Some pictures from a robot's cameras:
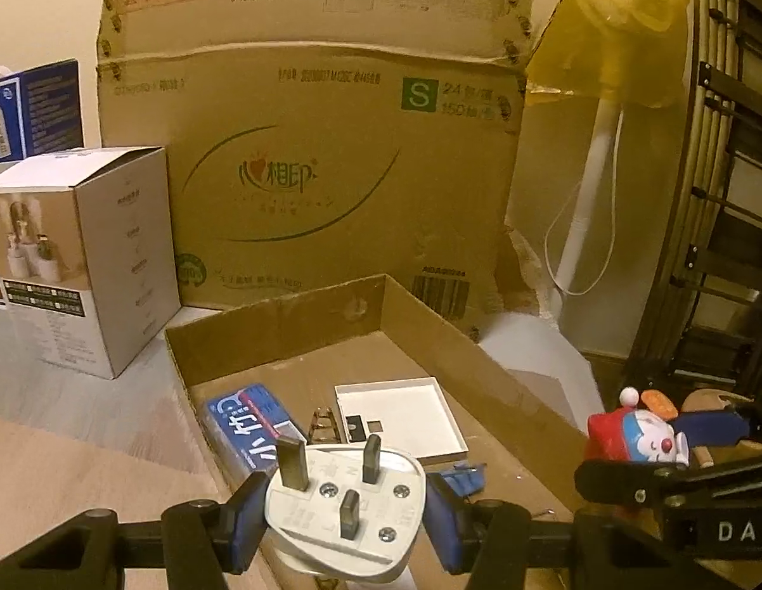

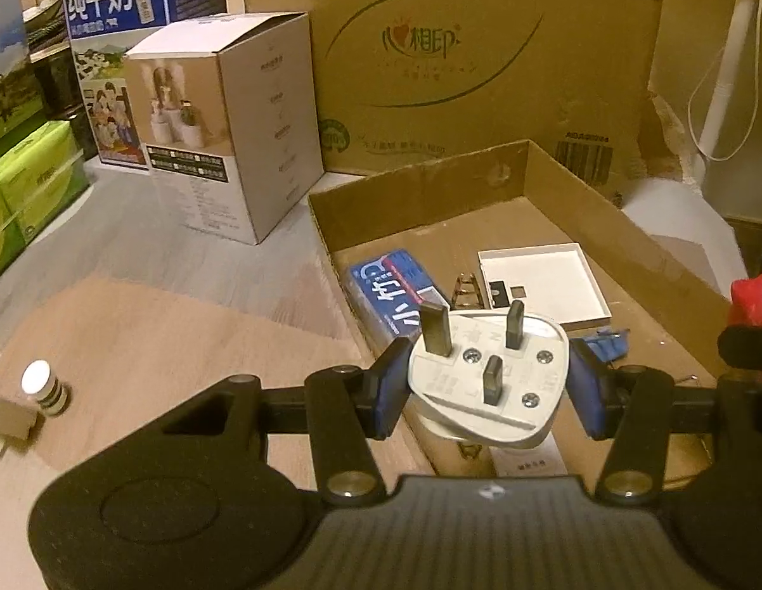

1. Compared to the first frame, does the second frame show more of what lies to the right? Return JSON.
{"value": "no"}
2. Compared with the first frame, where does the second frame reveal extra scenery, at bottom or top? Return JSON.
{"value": "bottom"}
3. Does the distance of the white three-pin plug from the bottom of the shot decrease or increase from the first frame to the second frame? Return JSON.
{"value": "increase"}
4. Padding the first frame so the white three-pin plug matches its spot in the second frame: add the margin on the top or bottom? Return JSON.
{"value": "bottom"}
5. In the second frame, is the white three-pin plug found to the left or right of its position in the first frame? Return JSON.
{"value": "right"}
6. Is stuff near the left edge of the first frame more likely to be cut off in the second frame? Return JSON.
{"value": "no"}
